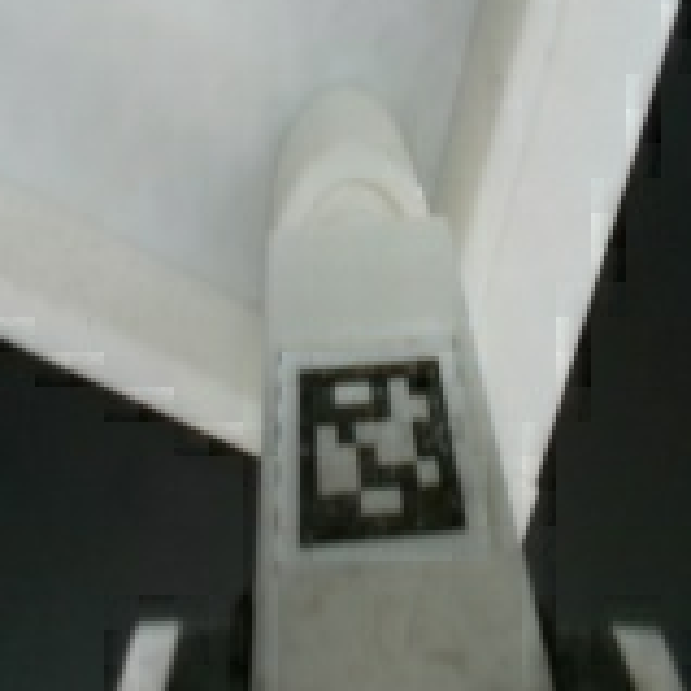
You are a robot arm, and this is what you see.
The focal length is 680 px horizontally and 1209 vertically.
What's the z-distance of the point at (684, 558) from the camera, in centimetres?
19.3 cm.
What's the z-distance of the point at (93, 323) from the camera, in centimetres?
13.3 cm.
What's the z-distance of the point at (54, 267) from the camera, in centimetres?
13.9 cm.
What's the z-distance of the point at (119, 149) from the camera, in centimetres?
15.1 cm.
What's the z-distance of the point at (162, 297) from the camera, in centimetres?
14.8 cm.
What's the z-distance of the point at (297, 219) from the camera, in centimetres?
13.0 cm.
